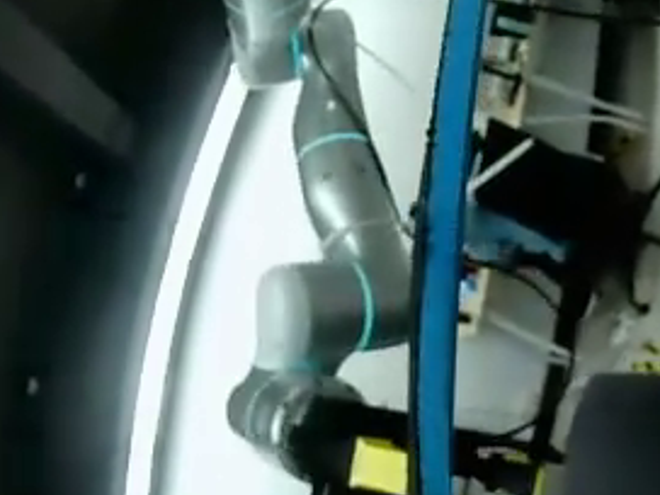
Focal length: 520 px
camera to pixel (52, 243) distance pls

The estimated depth of pixel (52, 243) from the camera is 113.0 inches.

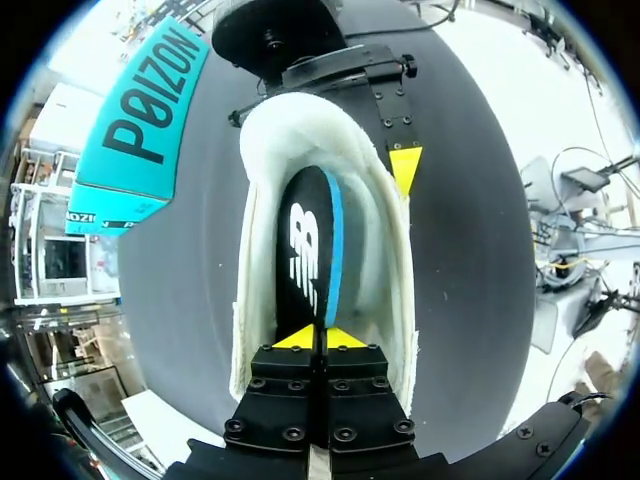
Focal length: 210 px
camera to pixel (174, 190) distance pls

The estimated depth of pixel (174, 190) from the camera is 9.5 inches.

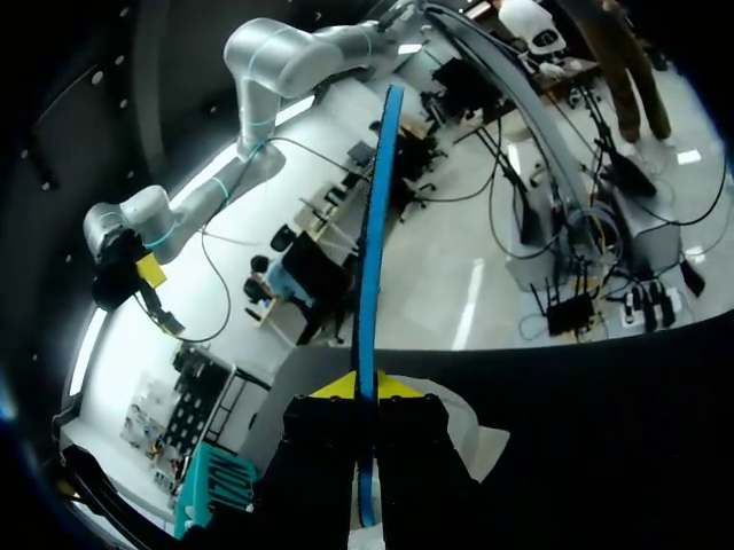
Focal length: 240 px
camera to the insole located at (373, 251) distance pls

The estimated depth of the insole located at (373, 251) from the camera is 3.3 inches.

